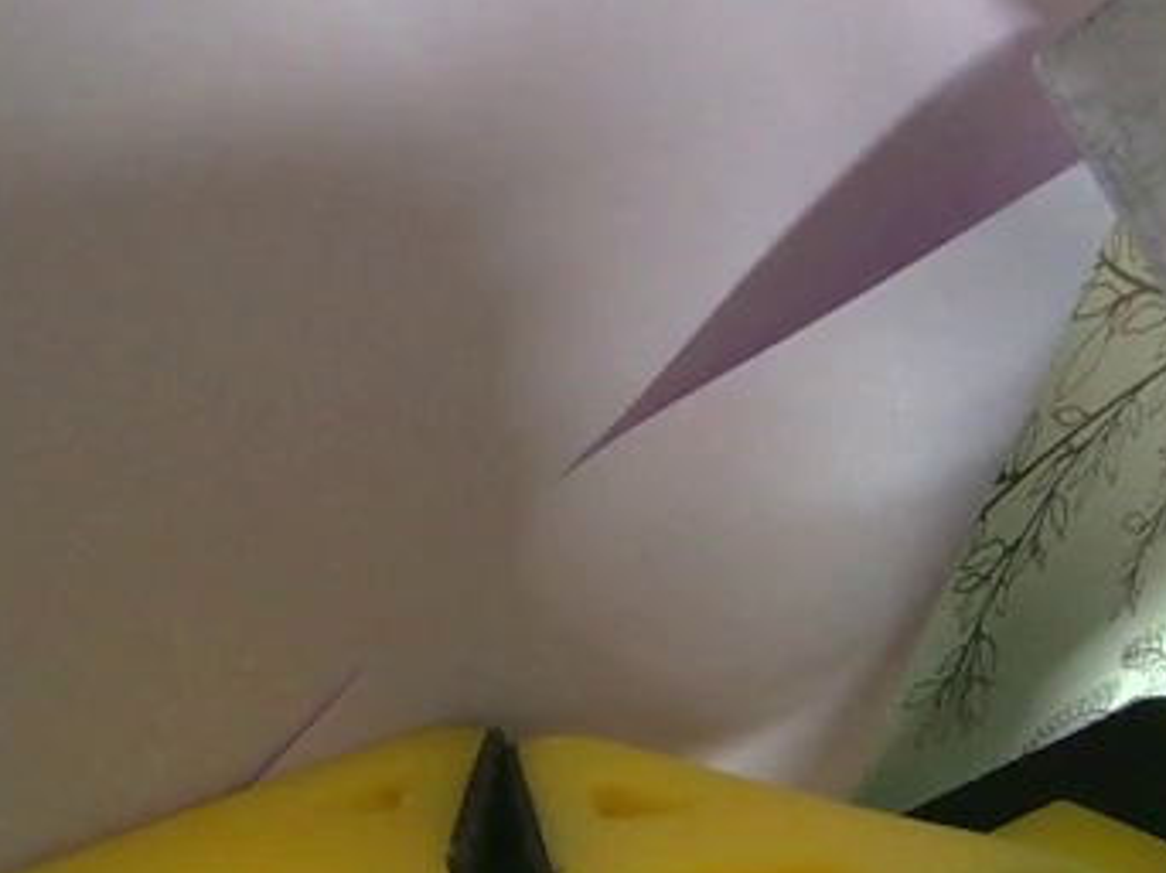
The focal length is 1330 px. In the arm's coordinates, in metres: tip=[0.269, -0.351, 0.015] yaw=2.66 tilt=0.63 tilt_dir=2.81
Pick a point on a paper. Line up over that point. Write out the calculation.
Paper: pixel (144, 15)
Where the gripper would land: (533, 770)
Offset right in the picture ≈ -0.021 m
Offset up in the picture ≈ 0.056 m
Picture right, in the arm's axes = (cos(yaw), sin(yaw)) = (cos(2.66), sin(2.66)) = (-0.886, 0.463)
Picture up, in the arm's axes = (-sin(yaw), cos(yaw)) = (-0.463, -0.886)
Move = offset right * picture right + offset up * picture up = -0.021 * (-0.886, 0.463) + 0.056 * (-0.463, -0.886) = (-0.007, -0.059) m
Target = tip + move = (0.269, -0.351) + (-0.007, -0.059) = (0.262, -0.410) m
Length of the move = sqrt((-0.007)^2 + (-0.059)^2) = 0.059 m
Lined up already (within 0.02 m)? 0.059 >= 0.02, so no
